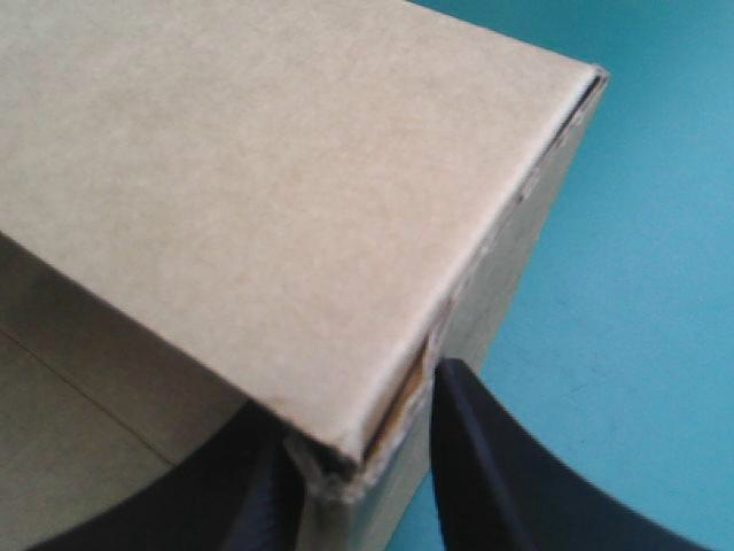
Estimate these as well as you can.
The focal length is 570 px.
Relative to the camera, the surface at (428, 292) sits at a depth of 9.6 centimeters.
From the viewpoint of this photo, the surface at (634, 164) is 32.2 centimeters away.
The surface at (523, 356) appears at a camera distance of 26.8 centimeters.
